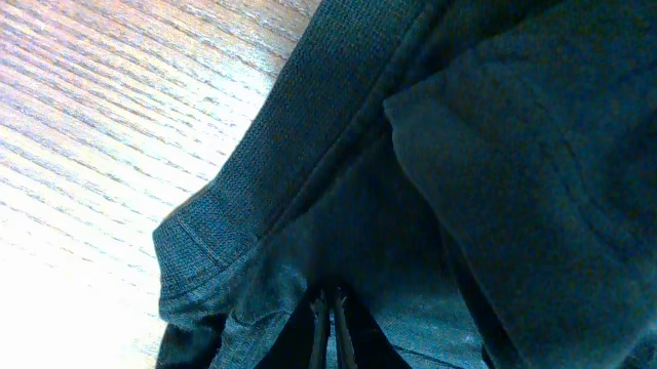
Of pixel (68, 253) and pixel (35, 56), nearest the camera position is pixel (35, 56).
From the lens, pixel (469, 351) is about 9.6 centimeters away.
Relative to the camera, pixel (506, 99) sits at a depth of 7.2 centimeters.
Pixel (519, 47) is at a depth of 6.9 centimeters.
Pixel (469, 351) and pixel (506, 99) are 7.1 centimeters apart.
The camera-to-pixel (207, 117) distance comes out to 8.2 centimeters.
